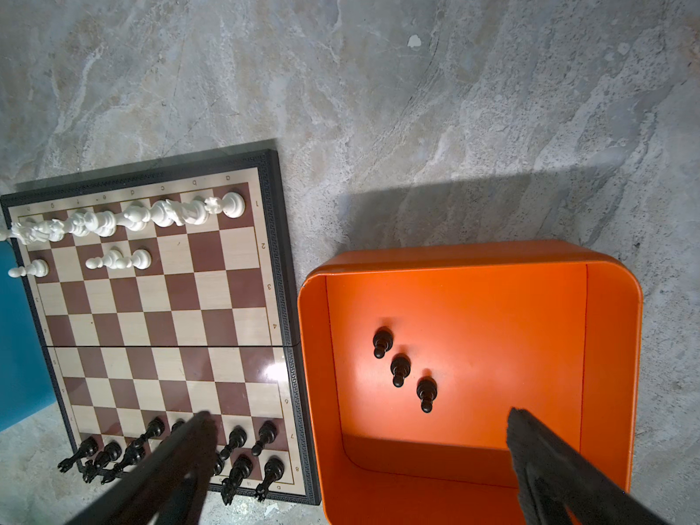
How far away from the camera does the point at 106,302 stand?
0.938ft

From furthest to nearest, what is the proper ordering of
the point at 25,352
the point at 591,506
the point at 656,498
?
the point at 25,352 → the point at 656,498 → the point at 591,506

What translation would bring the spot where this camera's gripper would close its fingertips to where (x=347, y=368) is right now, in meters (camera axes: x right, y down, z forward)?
(-0.003, 0.033, 0.153)

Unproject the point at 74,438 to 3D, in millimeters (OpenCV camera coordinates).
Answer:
(-301, 180, 336)

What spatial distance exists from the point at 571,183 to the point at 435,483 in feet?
0.778

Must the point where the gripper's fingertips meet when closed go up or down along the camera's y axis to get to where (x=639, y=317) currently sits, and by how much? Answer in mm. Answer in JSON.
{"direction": "up", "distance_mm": 24}

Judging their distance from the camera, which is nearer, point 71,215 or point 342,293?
point 342,293

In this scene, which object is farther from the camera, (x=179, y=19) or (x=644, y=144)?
(x=179, y=19)

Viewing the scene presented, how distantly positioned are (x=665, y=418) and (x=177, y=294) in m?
0.381

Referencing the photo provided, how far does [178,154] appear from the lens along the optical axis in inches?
10.06

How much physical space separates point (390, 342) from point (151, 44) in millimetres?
295

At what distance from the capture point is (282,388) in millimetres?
254

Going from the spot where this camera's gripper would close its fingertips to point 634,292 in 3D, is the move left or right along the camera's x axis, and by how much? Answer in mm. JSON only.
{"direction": "right", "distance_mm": 138}

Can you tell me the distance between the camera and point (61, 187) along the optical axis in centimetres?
27.5

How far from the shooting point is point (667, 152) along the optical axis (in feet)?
0.558

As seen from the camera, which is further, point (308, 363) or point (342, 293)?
point (342, 293)

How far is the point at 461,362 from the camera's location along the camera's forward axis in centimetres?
22.3

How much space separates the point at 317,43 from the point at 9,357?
0.414 meters

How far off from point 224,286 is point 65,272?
17.4 cm

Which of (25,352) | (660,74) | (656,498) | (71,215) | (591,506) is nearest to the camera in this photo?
(591,506)

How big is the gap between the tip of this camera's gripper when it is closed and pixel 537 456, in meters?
0.052

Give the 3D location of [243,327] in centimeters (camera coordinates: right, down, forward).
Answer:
(-8.8, 5.1, 25.2)

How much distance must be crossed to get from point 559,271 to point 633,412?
8.2 cm

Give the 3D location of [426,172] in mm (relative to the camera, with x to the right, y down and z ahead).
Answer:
(55, -60, 207)

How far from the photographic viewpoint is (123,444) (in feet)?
1.044

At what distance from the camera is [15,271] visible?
280mm

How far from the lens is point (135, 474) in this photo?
68 millimetres
